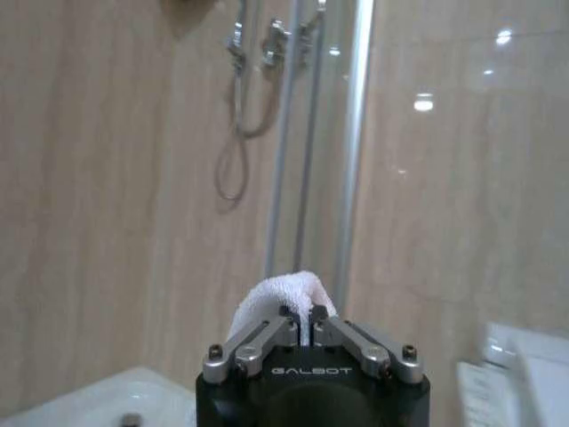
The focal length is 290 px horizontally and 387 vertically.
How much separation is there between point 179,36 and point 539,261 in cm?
145.8

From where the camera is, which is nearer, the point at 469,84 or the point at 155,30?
the point at 469,84

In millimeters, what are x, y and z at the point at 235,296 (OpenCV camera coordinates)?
(-195, 218, 1089)

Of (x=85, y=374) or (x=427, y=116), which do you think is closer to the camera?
(x=427, y=116)

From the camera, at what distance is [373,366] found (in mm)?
127

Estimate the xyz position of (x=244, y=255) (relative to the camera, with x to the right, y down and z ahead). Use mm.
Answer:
(-161, 102, 1094)

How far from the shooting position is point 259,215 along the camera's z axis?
1.09m

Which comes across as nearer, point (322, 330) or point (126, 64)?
point (322, 330)

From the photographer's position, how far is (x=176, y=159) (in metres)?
1.25

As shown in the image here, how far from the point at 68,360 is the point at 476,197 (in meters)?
1.39

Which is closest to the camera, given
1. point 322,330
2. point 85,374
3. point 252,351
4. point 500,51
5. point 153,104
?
point 252,351

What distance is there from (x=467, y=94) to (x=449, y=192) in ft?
0.74

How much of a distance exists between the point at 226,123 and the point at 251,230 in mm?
356

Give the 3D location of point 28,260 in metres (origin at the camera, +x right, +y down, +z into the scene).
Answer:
(-0.787, 0.092, 0.873)

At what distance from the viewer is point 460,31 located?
2.844ft

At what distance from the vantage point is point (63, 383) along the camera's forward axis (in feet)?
3.24

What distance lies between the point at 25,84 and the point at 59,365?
0.68 metres

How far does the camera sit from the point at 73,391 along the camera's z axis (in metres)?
1.02

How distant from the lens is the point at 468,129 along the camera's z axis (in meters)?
0.85

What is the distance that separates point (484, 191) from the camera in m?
0.82

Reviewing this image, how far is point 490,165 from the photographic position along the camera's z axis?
0.82 meters

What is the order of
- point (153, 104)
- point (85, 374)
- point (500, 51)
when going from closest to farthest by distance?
1. point (500, 51)
2. point (85, 374)
3. point (153, 104)

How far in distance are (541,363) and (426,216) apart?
410mm
